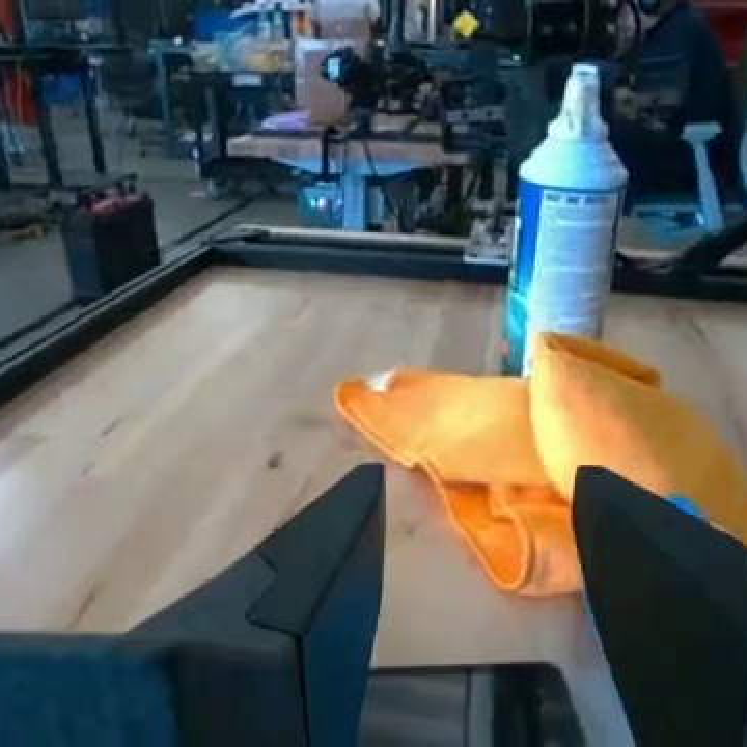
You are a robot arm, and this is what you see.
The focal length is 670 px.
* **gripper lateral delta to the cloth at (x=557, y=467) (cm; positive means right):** 6
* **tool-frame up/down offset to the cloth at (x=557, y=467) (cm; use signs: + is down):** 10
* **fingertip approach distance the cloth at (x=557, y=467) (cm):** 21
